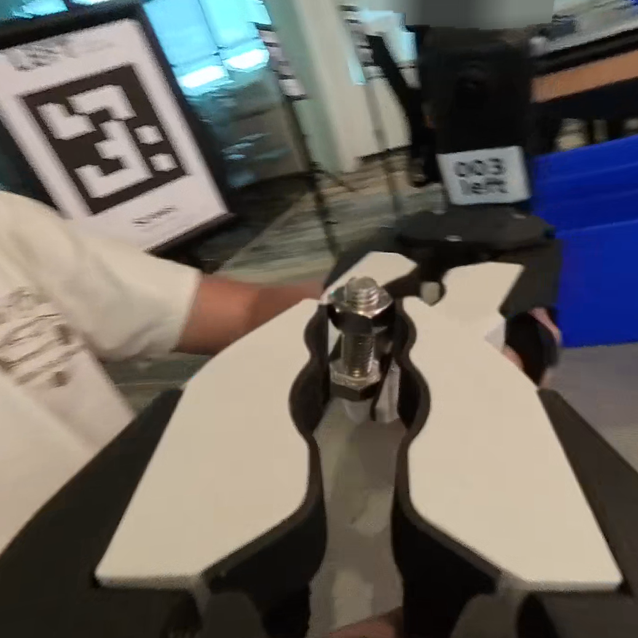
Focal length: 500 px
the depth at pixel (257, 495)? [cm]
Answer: 7.3 cm
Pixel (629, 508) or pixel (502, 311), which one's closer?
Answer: pixel (629, 508)
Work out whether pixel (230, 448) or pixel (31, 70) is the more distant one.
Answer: pixel (31, 70)
